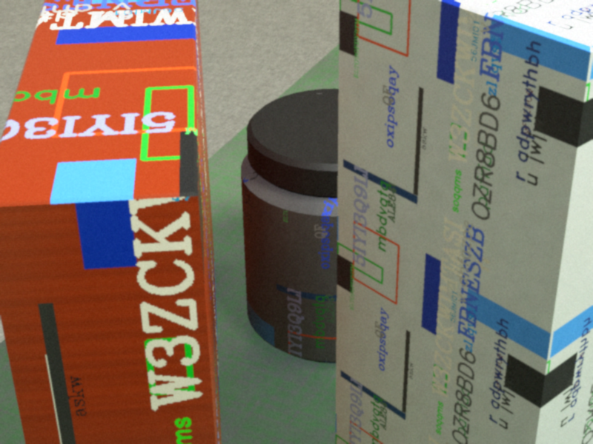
For my depth test, please say which of the surface at (x=56, y=87) and the surface at (x=517, y=215) is the farther object. -> surface at (x=56, y=87)
How far does the surface at (x=89, y=368) lie from the point of view of this shot, in cm? -> 29.2
Estimate depth: the surface at (x=184, y=270). Answer in cm. -> 27.8
Please report the distance between the lens and the surface at (x=64, y=391). Answer in cm. -> 29.5
